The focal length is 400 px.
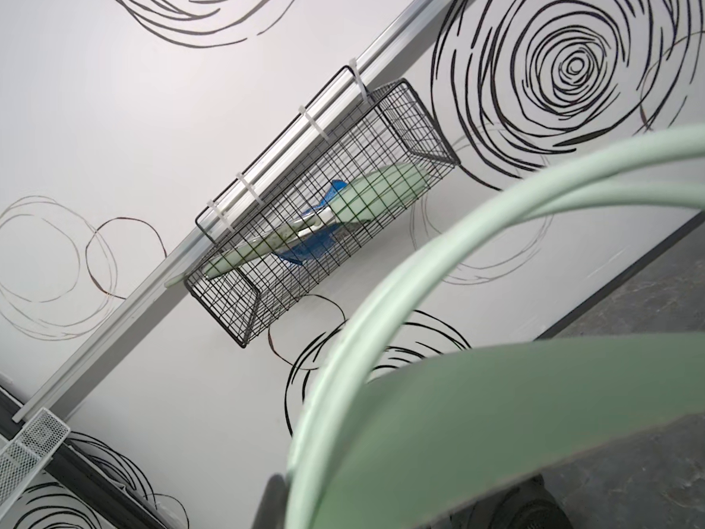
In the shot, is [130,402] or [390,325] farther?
[130,402]

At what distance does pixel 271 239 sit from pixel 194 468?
19.28 inches

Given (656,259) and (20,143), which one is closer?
(20,143)

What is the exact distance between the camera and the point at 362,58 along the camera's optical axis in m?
0.47

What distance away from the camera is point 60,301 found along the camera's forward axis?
1.774 feet

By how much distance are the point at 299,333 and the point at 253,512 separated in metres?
0.33

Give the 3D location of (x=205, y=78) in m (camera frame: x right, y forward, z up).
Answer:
(-0.188, 0.482, 0.219)

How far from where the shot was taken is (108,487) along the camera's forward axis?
1.963ft

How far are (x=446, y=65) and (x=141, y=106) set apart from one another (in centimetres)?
39.3

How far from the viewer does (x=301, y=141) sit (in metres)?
0.48

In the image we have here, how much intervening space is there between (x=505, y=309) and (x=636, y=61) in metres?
0.33

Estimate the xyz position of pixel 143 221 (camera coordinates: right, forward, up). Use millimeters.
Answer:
(-294, 524, 56)

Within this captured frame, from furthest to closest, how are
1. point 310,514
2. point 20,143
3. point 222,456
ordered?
point 222,456 > point 20,143 > point 310,514

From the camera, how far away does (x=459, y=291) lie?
23.96 inches

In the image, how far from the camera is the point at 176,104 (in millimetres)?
486

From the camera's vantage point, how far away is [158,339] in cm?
57.9

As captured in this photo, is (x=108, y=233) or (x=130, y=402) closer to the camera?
(x=108, y=233)

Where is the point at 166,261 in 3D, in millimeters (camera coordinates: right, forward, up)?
(-248, 500, 3)

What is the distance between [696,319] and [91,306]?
2.467 feet

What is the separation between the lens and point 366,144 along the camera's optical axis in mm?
502

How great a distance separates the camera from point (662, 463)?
39.1 centimetres

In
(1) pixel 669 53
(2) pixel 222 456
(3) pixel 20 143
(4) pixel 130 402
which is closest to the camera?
(3) pixel 20 143

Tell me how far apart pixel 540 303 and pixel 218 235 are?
1.528 ft
